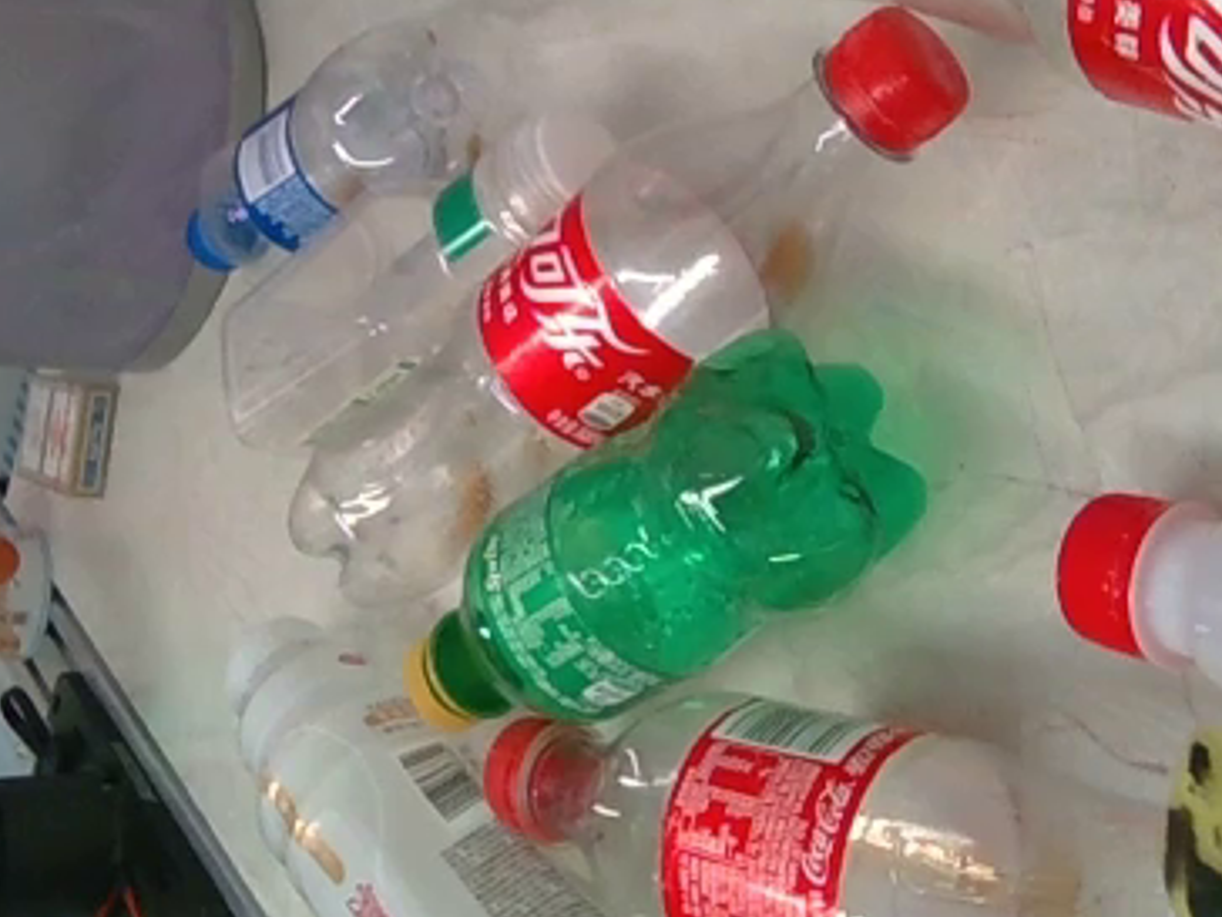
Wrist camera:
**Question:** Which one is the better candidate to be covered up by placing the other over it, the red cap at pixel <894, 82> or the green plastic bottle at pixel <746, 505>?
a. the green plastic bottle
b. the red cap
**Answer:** b

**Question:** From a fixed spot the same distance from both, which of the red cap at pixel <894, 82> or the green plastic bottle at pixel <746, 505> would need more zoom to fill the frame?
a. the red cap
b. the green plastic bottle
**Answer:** a

